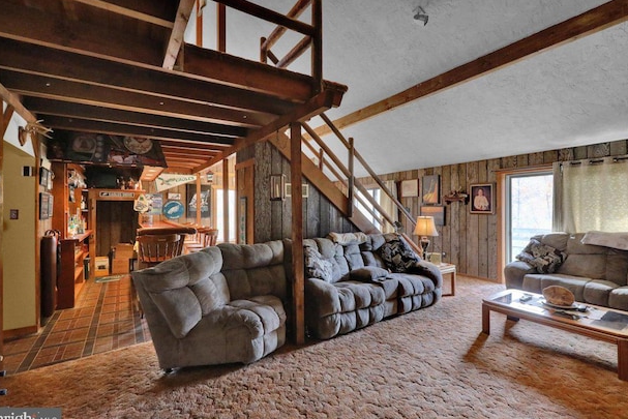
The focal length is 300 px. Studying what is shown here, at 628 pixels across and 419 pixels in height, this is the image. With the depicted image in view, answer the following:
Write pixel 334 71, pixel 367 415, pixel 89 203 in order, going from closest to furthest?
pixel 367 415 < pixel 334 71 < pixel 89 203

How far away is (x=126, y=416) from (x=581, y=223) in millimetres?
5829

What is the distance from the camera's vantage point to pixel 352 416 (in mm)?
1901

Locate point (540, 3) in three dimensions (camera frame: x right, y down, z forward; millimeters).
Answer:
(2081, -1889, 2684)

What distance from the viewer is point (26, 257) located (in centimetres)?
322

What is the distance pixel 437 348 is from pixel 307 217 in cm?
223

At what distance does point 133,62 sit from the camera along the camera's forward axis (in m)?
1.93

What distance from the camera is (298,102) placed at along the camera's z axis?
291cm

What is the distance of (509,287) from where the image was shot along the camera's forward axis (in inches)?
169

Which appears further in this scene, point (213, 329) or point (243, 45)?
point (243, 45)

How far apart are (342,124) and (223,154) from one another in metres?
2.37

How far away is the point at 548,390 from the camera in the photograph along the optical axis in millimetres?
2148

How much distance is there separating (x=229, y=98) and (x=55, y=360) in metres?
2.73

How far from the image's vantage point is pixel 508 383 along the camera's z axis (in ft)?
7.35

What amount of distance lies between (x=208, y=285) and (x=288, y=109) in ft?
6.14

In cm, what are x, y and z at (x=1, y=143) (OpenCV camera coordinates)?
(-257, -55, 251)

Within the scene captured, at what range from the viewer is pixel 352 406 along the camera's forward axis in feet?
6.57

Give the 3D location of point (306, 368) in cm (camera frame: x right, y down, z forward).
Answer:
(-6, 133, 248)

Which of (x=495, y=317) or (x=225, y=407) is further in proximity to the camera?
(x=495, y=317)

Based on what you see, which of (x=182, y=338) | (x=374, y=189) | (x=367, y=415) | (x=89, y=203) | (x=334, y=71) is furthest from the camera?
(x=374, y=189)

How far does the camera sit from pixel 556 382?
2250 millimetres

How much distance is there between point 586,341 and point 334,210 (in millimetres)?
3146

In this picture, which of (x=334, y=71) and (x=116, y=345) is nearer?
(x=116, y=345)
